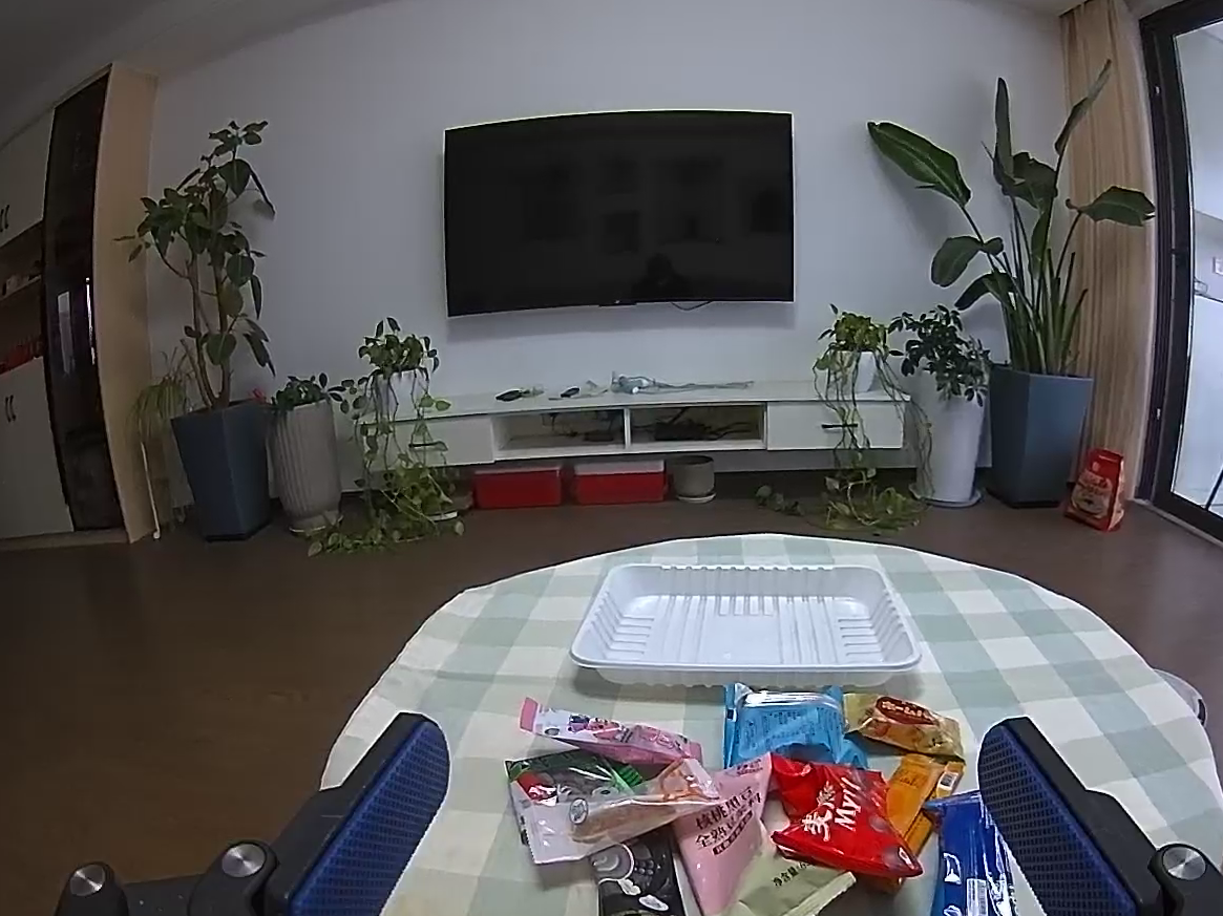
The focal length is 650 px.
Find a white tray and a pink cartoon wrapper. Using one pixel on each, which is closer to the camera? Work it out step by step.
White tray: pixel (658, 625), depth ≈ 61.7 cm
Pink cartoon wrapper: pixel (635, 744), depth ≈ 41.3 cm
Compare the depths: 41.3 < 61.7
Closer: pink cartoon wrapper
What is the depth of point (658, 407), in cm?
228.3
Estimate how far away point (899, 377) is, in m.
2.38
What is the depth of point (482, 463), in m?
2.30
